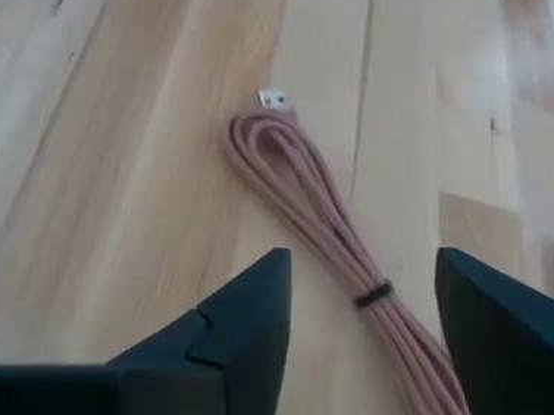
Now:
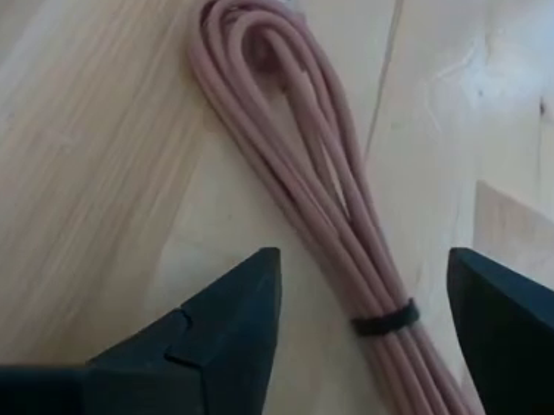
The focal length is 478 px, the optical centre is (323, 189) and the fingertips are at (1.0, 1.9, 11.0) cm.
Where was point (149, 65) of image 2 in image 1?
[204, 163]
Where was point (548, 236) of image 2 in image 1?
[505, 221]
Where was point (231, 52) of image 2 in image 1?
[251, 149]
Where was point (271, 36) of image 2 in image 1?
[274, 133]
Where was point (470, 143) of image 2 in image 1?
[432, 165]
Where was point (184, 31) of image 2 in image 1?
[220, 139]
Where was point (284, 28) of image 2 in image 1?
[282, 128]
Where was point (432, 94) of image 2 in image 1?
[398, 136]
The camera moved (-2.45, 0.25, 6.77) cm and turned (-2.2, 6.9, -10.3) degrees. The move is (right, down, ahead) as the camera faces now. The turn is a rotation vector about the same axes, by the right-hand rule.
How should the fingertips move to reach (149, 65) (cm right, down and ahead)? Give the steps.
In image 1: (204, 163)
Lens distortion: small
Corrected for the turn = (204, 163) rotated by (2.2, -6.9, 10.3) degrees = (149, 116)
Disparity in y = 116 - 65 = 51 px
Pixels from centre = 116 - 189 = -73 px
Depth = (focal length * move down - pixels from centre * move ahead) / disparity = (478 * 0.25 - (-73) * 6.77) / 51 = (119.5 - (-494.21)) / 51 = 613.71 / 51 = 12.0 cm
Right of the camera = (x - centre x) * depth / focal length = (149 - 323) * 12.0 / 478 = -4.4 cm
Down from the camera = (y - centre y) * depth / focal length = (65 - 189) * 12.0 / 478 = -3.1 cm
Offset = (right, down, depth) - fingertips = (-4.4, -3.1, 12.0) - (1.0, 1.9, 11.0) = (-5.4, -5.0, 1.0) cm
If I closed now, would that point be between the fingertips? no
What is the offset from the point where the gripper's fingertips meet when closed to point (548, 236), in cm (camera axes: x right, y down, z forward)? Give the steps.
In image 1: (505, 221)
Lens distortion: small
Corrected for the turn = (505, 221) rotated by (2.2, -6.9, 10.3) degrees = (435, 228)
Disparity in x = 435 - 548 = -113 px
Pixels from centre = 435 - 323 = 112 px
Depth = (focal length * move right - pixels from centre * move ahead) / disparity = (478 * (-2.45) - 112 * 6.77) / (-113) = (-1171.1 - 758.24) / (-113) = -1929.34 / (-113) = 17.1 cm
Right of the camera = (x - centre x) * depth / focal length = (548 - 323) * 17.1 / 478 = 8.0 cm
Down from the camera = (y - centre y) * depth / focal length = (236 - 189) * 17.1 / 478 = 1.7 cm
Offset = (right, down, depth) - fingertips = (8.0, 1.7, 17.1) - (1.0, 1.9, 11.0) = (7.0, -0.2, 6.1) cm
If I closed now, would that point be between the fingertips? no
